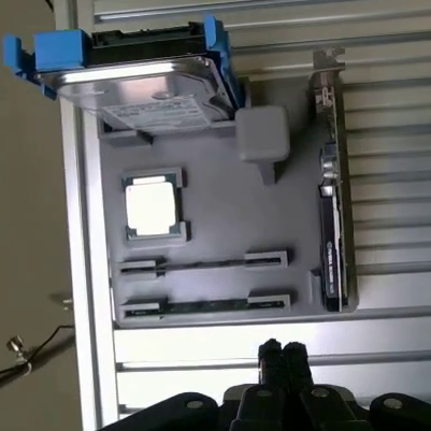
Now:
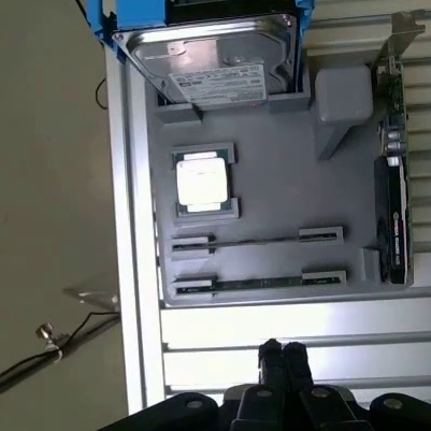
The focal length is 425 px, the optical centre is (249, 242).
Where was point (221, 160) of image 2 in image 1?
[169, 185]
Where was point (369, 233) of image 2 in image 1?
[314, 257]
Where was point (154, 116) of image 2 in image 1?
[102, 141]
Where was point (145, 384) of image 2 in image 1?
[101, 403]
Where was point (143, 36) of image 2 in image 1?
[65, 76]
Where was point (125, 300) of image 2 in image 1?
[79, 320]
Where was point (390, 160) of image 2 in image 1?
[324, 190]
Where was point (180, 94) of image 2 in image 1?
[121, 122]
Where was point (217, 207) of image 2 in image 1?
[166, 231]
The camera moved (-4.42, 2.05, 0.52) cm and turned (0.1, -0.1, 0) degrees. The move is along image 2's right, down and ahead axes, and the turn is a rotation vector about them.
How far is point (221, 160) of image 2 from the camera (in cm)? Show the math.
Same point in image 1: (169, 185)
Lens distortion: small
With the camera's turn undone = (169, 185) rotated by (-0.1, 0.1, 0) degrees = (170, 186)
Shift in x = 170 - 221 = -51 px
Pixels from centre = 170 - 249 = -79 px
Depth = (focal length × move right - pixels from centre × move ahead) / shift = (425 × (-4.42) - (-79) × 0.52) / (-51) = (-1878.5 - (-41.08)) / (-51) = -1837.42 / (-51) = 36.0 cm
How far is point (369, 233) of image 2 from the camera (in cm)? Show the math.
Same point in image 1: (314, 257)
Lens distortion: small
With the camera's turn undone = (314, 257) rotated by (-0.1, 0.1, 0) degrees = (315, 258)
Shift in x = 315 - 369 = -54 px
Pixels from centre = 315 - 249 = 66 px
Depth = (focal length × move right - pixels from centre × move ahead) / shift = (425 × (-4.42) - 66 × 0.52) / (-54) = (-1878.5 - 34.32) / (-54) = -1912.82 / (-54) = 35.4 cm
